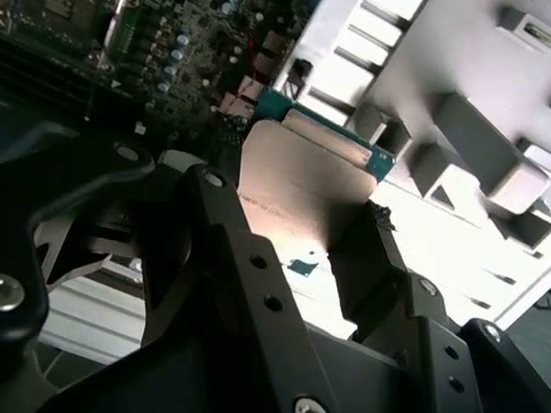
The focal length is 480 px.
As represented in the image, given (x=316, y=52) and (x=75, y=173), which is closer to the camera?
(x=75, y=173)

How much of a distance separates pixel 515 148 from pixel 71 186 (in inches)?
11.49

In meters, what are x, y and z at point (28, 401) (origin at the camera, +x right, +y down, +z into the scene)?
(-0.032, 0.025, 0.060)

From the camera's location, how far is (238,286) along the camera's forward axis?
3.09 inches

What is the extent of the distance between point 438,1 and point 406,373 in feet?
1.14

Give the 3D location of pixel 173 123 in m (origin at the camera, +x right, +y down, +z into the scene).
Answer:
(-0.085, -0.070, 0.397)

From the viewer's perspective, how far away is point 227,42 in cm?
36.2

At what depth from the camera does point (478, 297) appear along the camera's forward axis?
0.53 metres

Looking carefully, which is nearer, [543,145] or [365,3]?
[365,3]

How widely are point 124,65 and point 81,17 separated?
45 millimetres

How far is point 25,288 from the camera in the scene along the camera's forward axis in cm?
6.4

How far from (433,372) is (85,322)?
535 millimetres

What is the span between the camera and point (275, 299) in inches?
3.14

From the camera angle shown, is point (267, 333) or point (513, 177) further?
point (513, 177)

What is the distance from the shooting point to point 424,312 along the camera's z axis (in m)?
0.11

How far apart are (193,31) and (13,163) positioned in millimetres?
304

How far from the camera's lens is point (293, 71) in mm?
229

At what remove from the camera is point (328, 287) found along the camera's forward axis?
20.43 inches

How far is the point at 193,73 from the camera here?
0.38 meters

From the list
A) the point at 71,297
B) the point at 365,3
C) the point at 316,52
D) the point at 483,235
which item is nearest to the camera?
the point at 316,52

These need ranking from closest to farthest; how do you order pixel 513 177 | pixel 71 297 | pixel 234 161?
pixel 234 161 < pixel 513 177 < pixel 71 297

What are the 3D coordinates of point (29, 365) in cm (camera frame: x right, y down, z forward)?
(-3.4, 2.2, 6.4)
